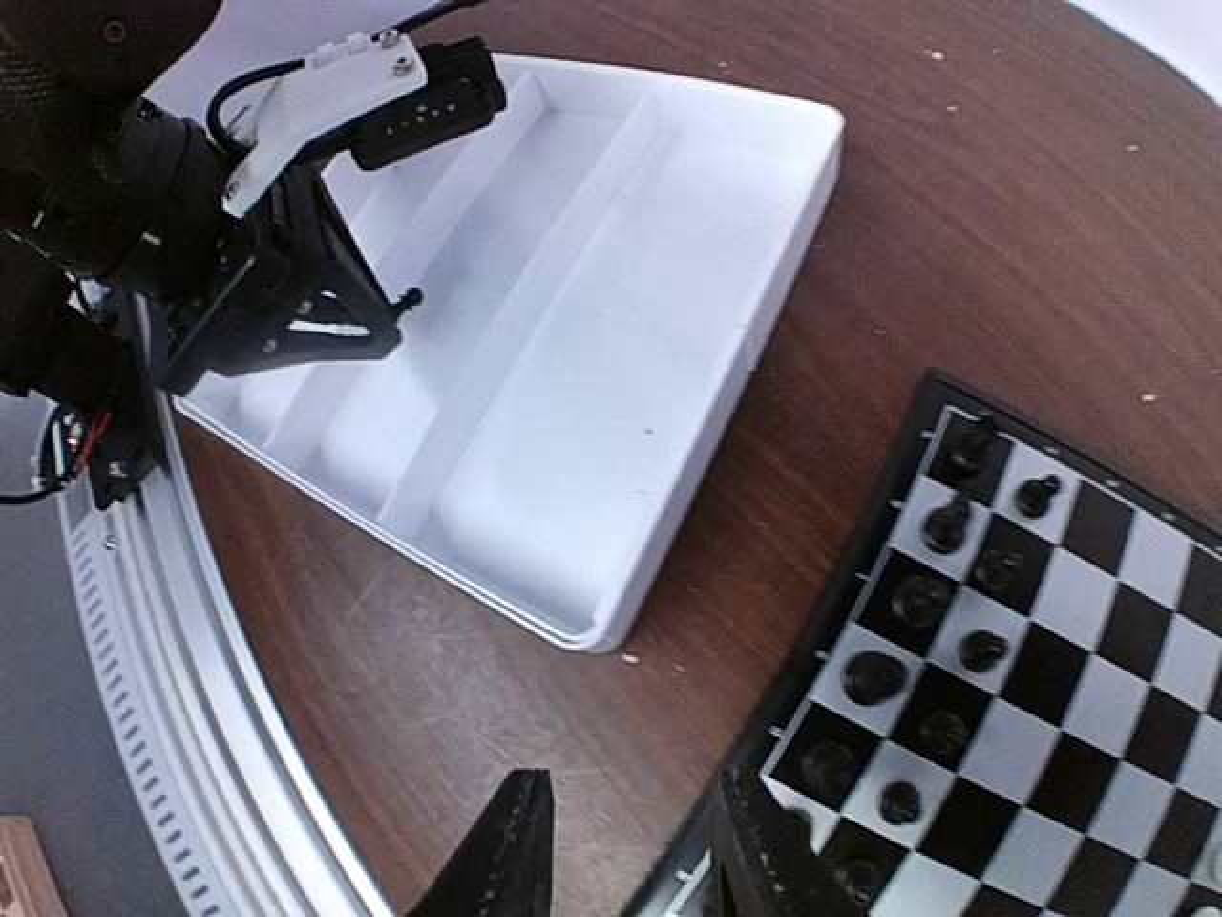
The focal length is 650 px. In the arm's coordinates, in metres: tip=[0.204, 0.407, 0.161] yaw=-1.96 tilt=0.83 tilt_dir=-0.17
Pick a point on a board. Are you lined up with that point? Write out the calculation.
Board: at (1066, 791)
Going straight down, the gripper lands at: (722, 746)
Gap right in the image ~ 0.132 m
Gap up in the image ~ -0.034 m
Image right, in the arm's axes = (cos(yaw), sin(yaw)) = (cos(-1.96), sin(-1.96)) = (-0.379, -0.925)
Image up, in the arm's axes = (-sin(yaw), cos(yaw)) = (0.925, -0.379)
Move = gap right * image right + gap up * image up = 0.132 * (-0.379, -0.925) + (-0.034) * (0.925, -0.379) = (-0.081, -0.109) m
Goal = tip + move = (0.204, 0.407) + (-0.081, -0.109) = (0.123, 0.298) m
Length of the move = sqrt((-0.081)**2 + (-0.109)**2) = 0.136 m
Lined up (within 0.02 m)? 0.136 >= 0.02, so no
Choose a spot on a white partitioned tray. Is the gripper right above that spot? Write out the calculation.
White partitioned tray: at (600, 247)
Going straight down, the gripper lands at: (722, 746)
Gap right in the image ~ -0.044 m
Gap up in the image ~ 0.231 m
Image right, in the arm's axes = (cos(yaw), sin(yaw)) = (cos(-1.96), sin(-1.96)) = (-0.379, -0.925)
Image up, in the arm's axes = (-sin(yaw), cos(yaw)) = (0.925, -0.379)
Move = gap right * image right + gap up * image up = -0.044 * (-0.379, -0.925) + 0.231 * (0.925, -0.379) = (0.230, -0.047) m
Goal = tip + move = (0.204, 0.407) + (0.230, -0.047) = (0.434, 0.360) m
Length of the move = sqrt(0.230**2 + (-0.047)**2) = 0.235 m
Lined up (within 0.02 m)? 0.235 >= 0.02, so no
